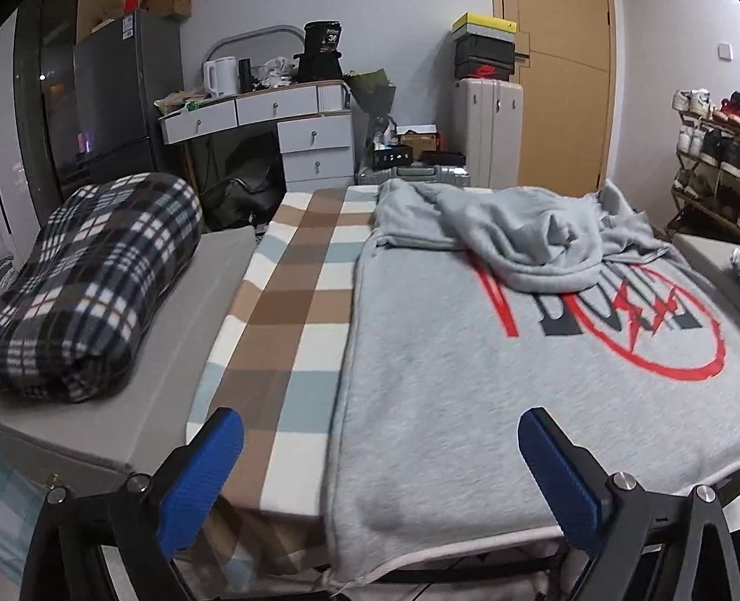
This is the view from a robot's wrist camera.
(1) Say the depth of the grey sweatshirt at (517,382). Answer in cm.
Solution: About 27 centimeters.
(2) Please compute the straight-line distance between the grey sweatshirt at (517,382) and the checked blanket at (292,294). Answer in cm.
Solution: About 27 centimeters.
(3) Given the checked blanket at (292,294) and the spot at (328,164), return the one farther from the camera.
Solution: The spot at (328,164).
